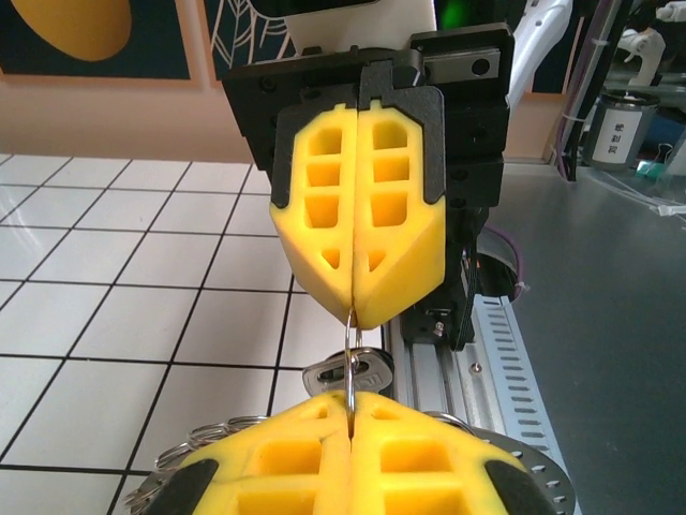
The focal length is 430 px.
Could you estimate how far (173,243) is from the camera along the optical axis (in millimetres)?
530

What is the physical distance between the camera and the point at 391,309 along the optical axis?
0.120 m

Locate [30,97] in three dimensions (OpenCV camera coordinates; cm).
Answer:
(-52.1, -27.3, 70.5)

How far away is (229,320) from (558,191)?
522mm

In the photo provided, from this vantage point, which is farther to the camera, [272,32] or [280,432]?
[272,32]

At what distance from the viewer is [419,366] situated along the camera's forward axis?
0.398 m

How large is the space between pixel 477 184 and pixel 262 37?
57.7 cm

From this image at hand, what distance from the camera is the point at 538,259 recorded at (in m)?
0.521

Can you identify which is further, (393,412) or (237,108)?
(237,108)

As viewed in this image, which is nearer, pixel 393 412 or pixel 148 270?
pixel 393 412

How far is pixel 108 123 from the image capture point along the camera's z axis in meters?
0.725

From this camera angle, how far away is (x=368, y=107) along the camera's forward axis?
130 millimetres

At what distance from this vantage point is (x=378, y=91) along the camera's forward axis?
0.132 m

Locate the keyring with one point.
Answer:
(198, 440)

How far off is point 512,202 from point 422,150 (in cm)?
54.8

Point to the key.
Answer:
(370, 374)

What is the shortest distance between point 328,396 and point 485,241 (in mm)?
495

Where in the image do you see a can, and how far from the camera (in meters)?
[623, 129], 0.641 meters

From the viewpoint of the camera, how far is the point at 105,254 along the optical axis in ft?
1.675

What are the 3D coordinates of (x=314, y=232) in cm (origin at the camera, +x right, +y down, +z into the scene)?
(-0.7, -0.8, 11.8)
